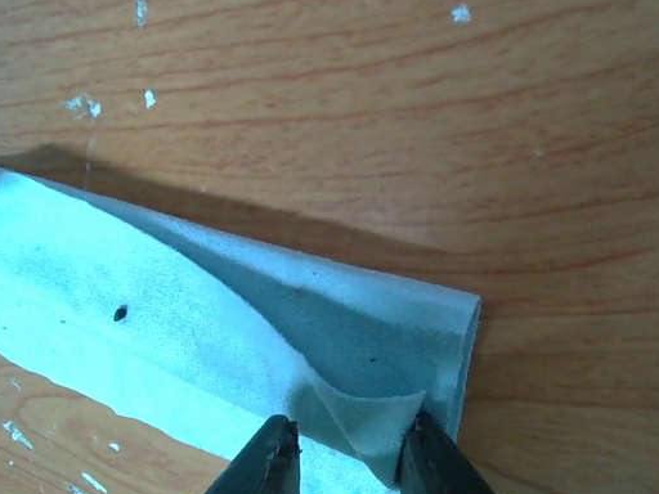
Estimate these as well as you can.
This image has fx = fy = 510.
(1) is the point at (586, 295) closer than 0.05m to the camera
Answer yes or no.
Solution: no
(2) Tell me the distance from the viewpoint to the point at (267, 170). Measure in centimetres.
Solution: 9.7
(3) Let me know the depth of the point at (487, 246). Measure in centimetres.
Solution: 8.2
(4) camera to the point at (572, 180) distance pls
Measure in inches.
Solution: 2.9
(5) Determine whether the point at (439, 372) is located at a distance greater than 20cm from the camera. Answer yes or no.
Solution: no
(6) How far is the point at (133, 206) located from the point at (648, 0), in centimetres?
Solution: 9.8
